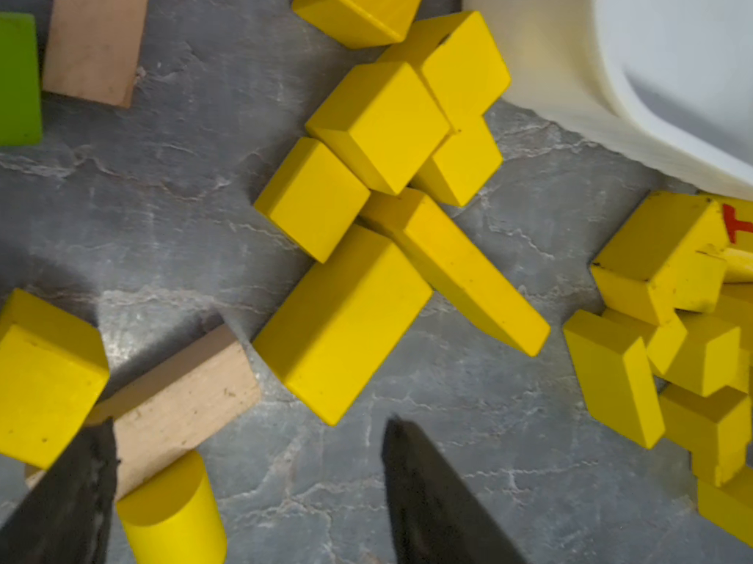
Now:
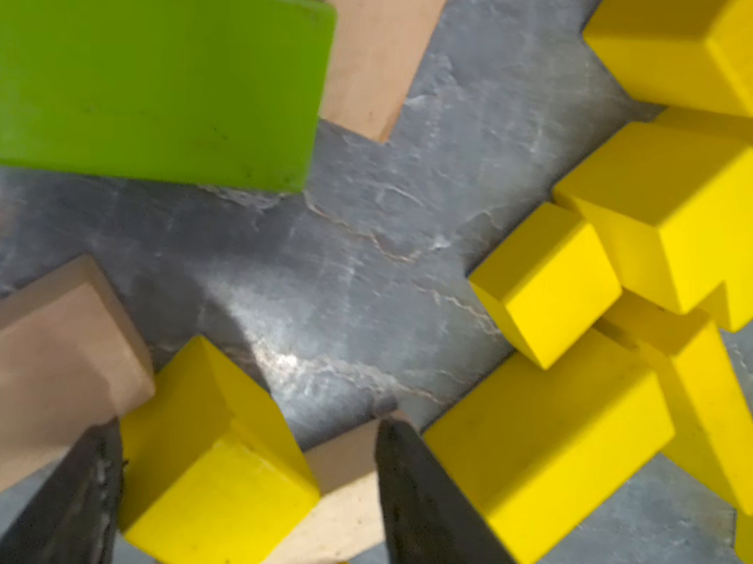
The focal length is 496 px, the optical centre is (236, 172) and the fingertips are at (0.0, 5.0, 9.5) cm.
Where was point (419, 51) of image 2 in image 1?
[136, 38]
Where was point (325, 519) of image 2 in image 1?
[163, 413]
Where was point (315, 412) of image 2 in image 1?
[151, 335]
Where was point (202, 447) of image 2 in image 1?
out of view
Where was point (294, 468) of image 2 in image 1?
[80, 355]
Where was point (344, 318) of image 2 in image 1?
[156, 254]
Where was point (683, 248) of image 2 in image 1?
[376, 144]
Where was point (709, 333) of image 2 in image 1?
[427, 205]
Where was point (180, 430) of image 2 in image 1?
out of view
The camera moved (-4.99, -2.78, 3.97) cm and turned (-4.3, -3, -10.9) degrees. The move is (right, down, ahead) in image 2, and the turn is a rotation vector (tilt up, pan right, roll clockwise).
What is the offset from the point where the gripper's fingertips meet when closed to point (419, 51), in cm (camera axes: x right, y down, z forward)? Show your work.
In image 1: (136, 38)
Lens distortion: small
Without the rotation = (136, 38) rotated by (4.3, 3, 10.9) degrees = (192, -16)
Shift in x = 192 - 419 = -227 px
Pixels from centre = 192 - 236 = -44 px
Depth = (focal length * move right - pixels from centre * move ahead) / shift = (496 * (-4.99) - (-44) * 3.97) / (-227) = (-2475.04 - (-174.68)) / (-227) = -2300.36 / (-227) = 10.1 cm
Right of the camera ~ 3.7 cm
Down from the camera ~ -2.3 cm
From the fingertips = (right, down, depth) - fingertips = (3.7, -2.3, 10.1) - (0.0, 5.0, 9.5) = (3.7, -7.3, 0.6) cm
Would the fingertips close on that exact spot? no
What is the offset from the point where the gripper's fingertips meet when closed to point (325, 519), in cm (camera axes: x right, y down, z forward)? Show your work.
In image 1: (163, 413)
Lens distortion: small
Without the rotation = (163, 413) rotated by (4.3, 3, 10.9) degrees = (152, 352)
Shift in x = 152 - 325 = -173 px
Pixels from centre = 152 - 236 = -84 px
Depth = (focal length * move right - pixels from centre * move ahead) / shift = (496 * (-4.99) - (-84) * 3.97) / (-173) = (-2475.04 - (-333.48)) / (-173) = -2141.56 / (-173) = 12.4 cm
Right of the camera ~ 2.2 cm
Down from the camera ~ 8.1 cm
From the fingertips = (right, down, depth) - fingertips = (2.2, 8.1, 12.4) - (0.0, 5.0, 9.5) = (2.2, 3.1, 2.9) cm
Would the fingertips close on that exact spot? no
